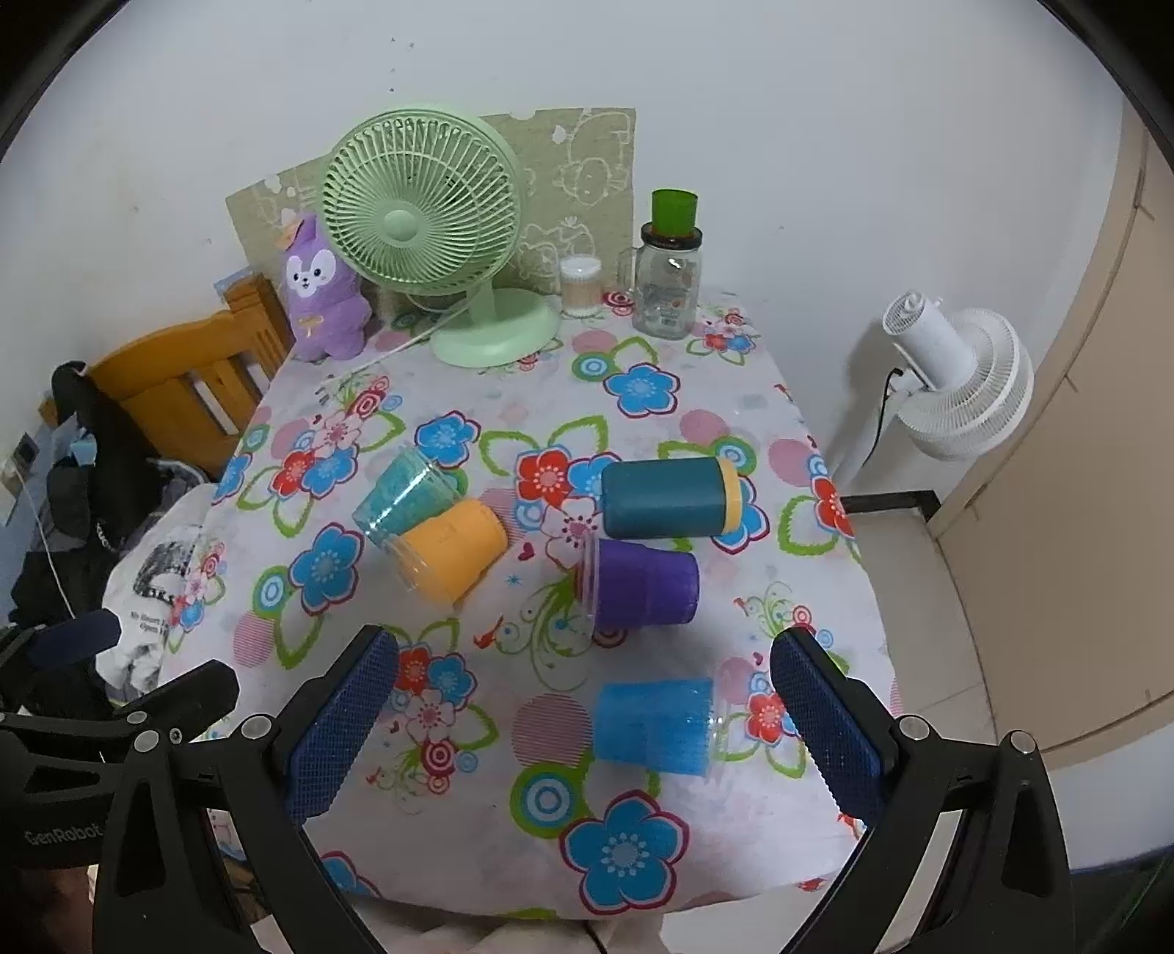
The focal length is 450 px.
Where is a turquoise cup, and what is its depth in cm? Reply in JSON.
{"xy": [413, 492], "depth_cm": 34.5}
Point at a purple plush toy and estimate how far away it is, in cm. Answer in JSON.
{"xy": [328, 310], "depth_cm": 50.3}
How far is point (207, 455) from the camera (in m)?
0.768
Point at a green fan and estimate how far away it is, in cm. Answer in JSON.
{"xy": [422, 190], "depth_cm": 30.5}
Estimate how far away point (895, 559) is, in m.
1.127
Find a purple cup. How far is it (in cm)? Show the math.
Position in the image: (629, 584)
Edges: (631, 628), (646, 547)
Apparent span = √((646 − 631)² + (628 − 547)²) = 82 px
Real span ≈ 5.6 cm
Distance = focal length × real span ÷ apparent span = 450 × 5.6 ÷ 82 = 30.7 cm
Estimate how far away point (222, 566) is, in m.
0.373
